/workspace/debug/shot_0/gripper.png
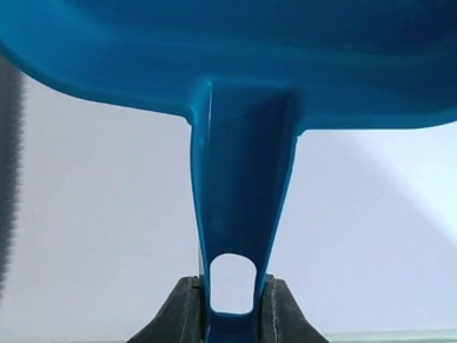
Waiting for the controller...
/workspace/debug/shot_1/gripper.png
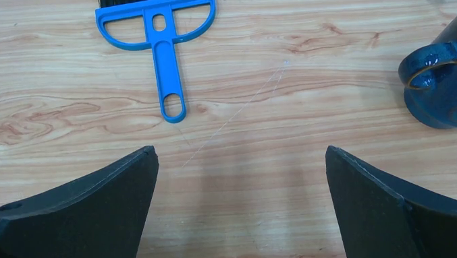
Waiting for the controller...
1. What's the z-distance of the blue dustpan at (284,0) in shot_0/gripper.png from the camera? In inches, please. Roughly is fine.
4
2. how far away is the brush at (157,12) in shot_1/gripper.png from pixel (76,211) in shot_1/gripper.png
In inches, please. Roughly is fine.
9
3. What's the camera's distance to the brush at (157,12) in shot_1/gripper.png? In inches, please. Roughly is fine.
10
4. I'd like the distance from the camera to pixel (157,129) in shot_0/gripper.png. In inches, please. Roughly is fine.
17
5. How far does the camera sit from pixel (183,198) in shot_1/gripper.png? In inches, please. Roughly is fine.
8
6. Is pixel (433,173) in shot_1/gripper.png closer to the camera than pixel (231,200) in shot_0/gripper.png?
No
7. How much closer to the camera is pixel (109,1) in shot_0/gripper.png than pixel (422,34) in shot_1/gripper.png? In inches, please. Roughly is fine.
6
